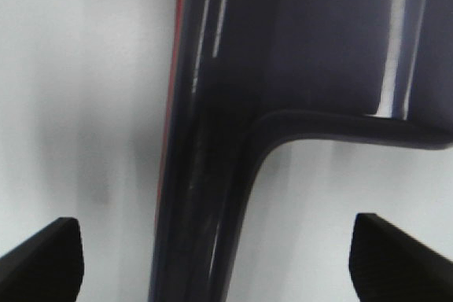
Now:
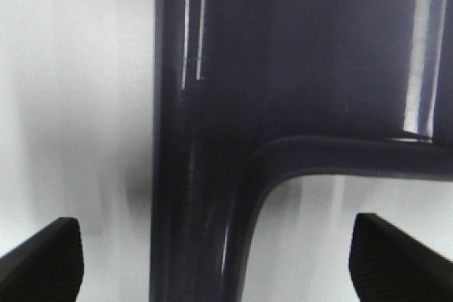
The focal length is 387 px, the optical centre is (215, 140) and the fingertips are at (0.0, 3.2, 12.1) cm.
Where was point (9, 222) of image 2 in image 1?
[22, 209]
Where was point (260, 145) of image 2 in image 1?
[257, 118]
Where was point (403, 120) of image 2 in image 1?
[381, 99]
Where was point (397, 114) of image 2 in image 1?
[375, 94]
